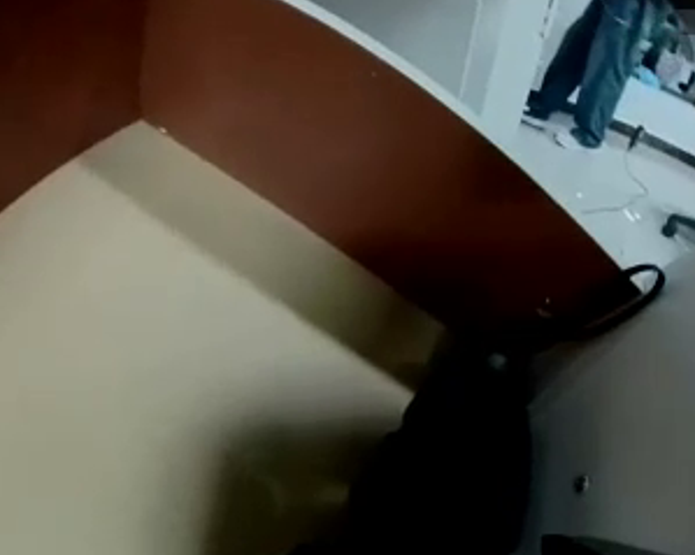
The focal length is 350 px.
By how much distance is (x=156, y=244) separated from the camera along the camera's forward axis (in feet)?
0.541

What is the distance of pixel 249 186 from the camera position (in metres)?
0.208

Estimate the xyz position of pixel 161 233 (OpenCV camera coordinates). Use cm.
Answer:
(-8.8, -2.4, 16.9)

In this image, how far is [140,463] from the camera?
113mm

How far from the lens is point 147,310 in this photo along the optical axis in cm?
14.7

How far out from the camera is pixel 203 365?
14.4 centimetres

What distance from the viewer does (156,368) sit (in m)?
0.135

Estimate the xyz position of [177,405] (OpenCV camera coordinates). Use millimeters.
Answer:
(-69, 46, 131)

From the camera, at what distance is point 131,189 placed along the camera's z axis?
175 millimetres

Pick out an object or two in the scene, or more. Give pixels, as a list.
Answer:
- dark umbrella (452, 467)

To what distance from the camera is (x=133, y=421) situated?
0.121 m
